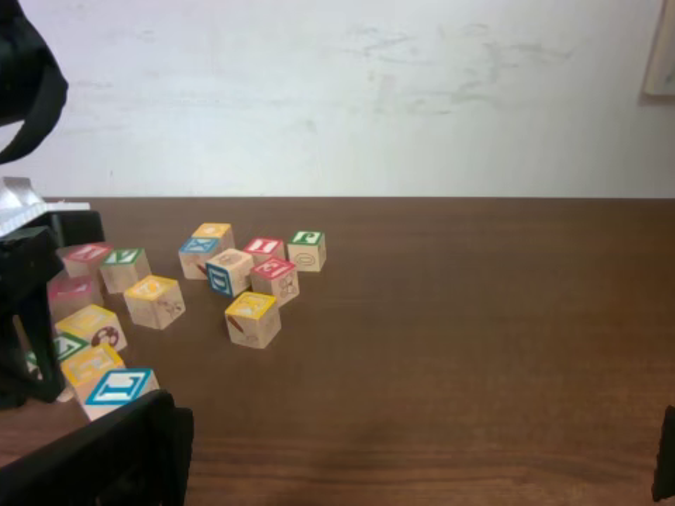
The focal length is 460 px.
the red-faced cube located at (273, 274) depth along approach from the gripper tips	0.28 m
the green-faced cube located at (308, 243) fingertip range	0.37 m
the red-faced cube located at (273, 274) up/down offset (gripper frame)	down 0.11 m
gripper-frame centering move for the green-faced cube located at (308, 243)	left 0.09 m and down 0.11 m
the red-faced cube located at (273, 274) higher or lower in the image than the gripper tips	higher
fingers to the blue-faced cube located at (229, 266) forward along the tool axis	0.29 m
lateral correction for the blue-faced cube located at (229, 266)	left
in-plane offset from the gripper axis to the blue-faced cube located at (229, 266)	left 0.16 m and down 0.11 m
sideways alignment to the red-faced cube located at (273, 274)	left 0.11 m
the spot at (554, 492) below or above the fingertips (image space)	below
